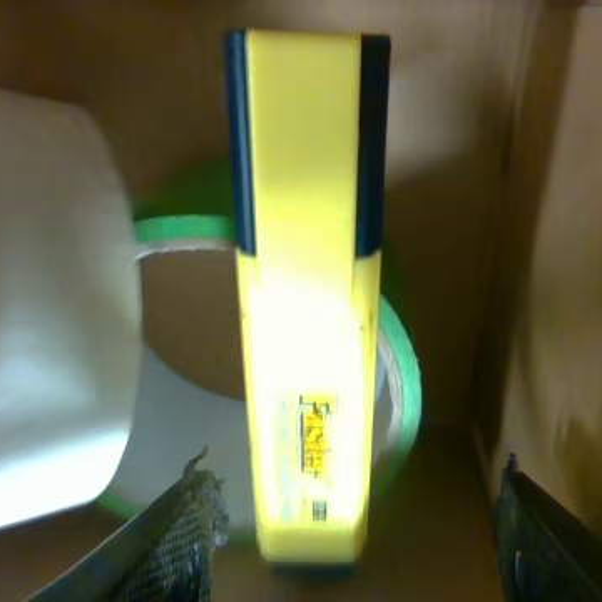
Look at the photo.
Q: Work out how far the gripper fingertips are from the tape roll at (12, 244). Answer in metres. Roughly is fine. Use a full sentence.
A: From the fingertips, the distance to the tape roll at (12, 244) comes to 0.07 m.
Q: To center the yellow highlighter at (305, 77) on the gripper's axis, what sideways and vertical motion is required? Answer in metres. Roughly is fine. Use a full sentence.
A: Aligning the claw with the yellow highlighter at (305, 77) in the gripper's frame takes 0.01 m to the left and 0.07 m up.
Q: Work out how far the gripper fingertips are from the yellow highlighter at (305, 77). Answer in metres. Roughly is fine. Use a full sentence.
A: From the fingertips, the distance to the yellow highlighter at (305, 77) comes to 0.07 m.
